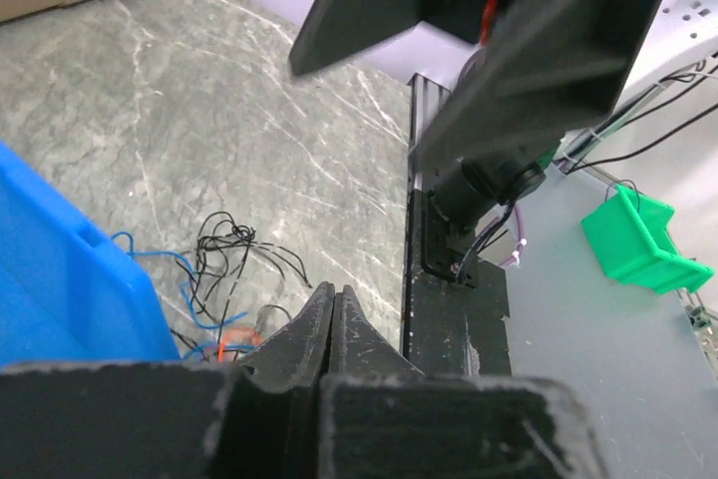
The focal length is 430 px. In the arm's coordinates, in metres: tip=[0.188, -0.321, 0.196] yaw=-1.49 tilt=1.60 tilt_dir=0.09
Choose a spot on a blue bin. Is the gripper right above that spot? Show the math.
Blue bin: pixel (46, 296)
Going straight down, the gripper lands at: (226, 435)
Offset right in the picture ≈ -0.122 m
Offset up in the picture ≈ 0.054 m
Picture right, in the arm's axes = (cos(yaw), sin(yaw)) = (cos(-1.49), sin(-1.49)) = (0.081, -0.997)
Picture up, in the arm's axes = (-sin(yaw), cos(yaw)) = (0.997, 0.081)
Move = offset right * picture right + offset up * picture up = -0.122 * (0.081, -0.997) + 0.054 * (0.997, 0.081) = (0.044, 0.126) m
New position = tip + move = (0.188, -0.321) + (0.044, 0.126) = (0.232, -0.195) m
Length of the move = sqrt(0.044^2 + 0.126^2) = 0.133 m
Lined up (within 0.02 m)? 0.133 >= 0.02, so no
